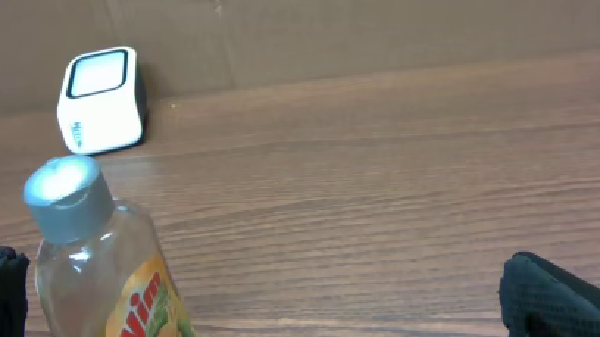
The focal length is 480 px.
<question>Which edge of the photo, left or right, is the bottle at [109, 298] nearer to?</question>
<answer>left</answer>
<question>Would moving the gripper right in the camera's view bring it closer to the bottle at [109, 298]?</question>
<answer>no</answer>
